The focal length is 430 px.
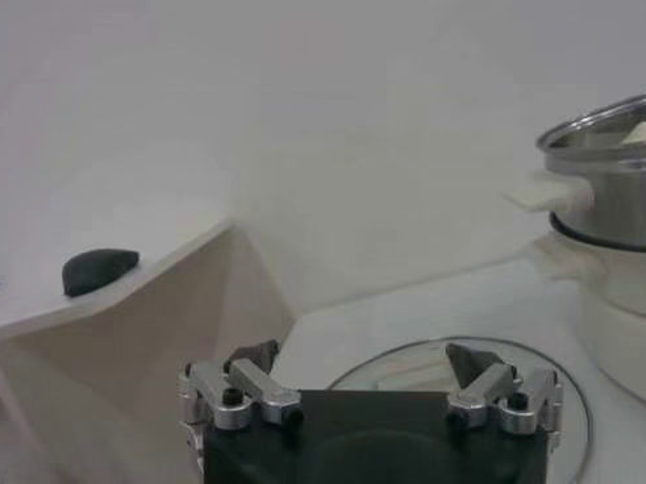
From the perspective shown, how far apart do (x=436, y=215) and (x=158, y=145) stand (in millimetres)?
488

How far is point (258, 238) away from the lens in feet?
2.55

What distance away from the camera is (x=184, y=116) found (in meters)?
0.73

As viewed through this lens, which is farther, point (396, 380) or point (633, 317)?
point (396, 380)

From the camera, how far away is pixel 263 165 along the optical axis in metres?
0.73

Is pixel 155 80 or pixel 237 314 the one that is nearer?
pixel 155 80

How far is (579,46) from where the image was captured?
58.2 cm

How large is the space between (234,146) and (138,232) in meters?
0.26

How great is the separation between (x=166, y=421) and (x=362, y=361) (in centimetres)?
59.7

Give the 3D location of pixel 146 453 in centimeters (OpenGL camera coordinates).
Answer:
(-39.8, -47.7, -99.3)

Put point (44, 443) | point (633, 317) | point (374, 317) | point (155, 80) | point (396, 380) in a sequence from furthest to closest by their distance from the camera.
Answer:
1. point (44, 443)
2. point (155, 80)
3. point (374, 317)
4. point (396, 380)
5. point (633, 317)

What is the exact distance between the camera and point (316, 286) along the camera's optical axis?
781 mm

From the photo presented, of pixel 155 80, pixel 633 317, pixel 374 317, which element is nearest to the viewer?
pixel 633 317

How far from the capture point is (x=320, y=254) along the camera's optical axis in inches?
29.97

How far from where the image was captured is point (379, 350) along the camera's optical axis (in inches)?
22.70

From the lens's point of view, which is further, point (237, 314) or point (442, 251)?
point (237, 314)

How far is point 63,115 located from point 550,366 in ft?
2.77

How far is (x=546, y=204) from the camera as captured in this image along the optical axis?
0.32 meters

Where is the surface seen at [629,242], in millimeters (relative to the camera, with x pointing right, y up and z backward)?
(221, 0, -297)

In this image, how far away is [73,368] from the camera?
0.96m

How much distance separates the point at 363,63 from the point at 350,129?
0.325ft

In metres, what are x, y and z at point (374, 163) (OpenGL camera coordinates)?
(0.083, 0.126, -0.694)

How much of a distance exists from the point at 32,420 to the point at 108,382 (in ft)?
0.85
